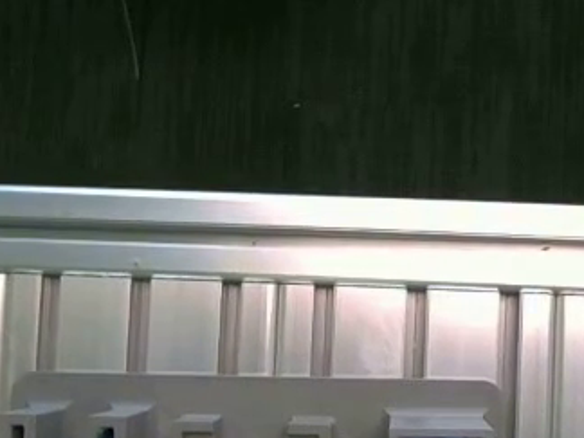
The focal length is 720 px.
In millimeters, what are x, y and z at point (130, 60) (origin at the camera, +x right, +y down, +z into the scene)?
(-242, -240, 1171)

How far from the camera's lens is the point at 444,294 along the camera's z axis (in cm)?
29.6

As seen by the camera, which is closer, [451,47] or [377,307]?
[377,307]

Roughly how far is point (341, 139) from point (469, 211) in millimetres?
807

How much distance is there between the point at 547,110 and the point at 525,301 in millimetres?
841

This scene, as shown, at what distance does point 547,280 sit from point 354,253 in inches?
3.27

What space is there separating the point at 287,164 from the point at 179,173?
16.5 centimetres

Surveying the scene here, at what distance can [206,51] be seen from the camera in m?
1.15

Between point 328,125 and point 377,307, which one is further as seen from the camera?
point 328,125

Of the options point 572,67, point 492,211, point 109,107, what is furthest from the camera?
point 109,107

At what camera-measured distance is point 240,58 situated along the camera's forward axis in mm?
1142

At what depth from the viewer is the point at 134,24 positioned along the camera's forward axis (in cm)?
117.8

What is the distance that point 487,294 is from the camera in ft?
0.96

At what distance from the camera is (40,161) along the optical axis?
1.17 m

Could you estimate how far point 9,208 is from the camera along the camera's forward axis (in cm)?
32.6

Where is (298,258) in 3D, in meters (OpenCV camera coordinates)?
(0.003, 0.017, 0.307)

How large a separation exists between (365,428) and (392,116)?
2.792 ft

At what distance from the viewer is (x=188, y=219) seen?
0.32 meters

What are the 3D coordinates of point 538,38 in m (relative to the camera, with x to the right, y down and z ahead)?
(0.374, -0.275, 1.074)

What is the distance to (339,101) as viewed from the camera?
3.632 ft

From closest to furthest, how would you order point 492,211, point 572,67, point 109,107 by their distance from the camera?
point 492,211, point 572,67, point 109,107

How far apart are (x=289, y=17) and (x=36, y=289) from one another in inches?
35.15
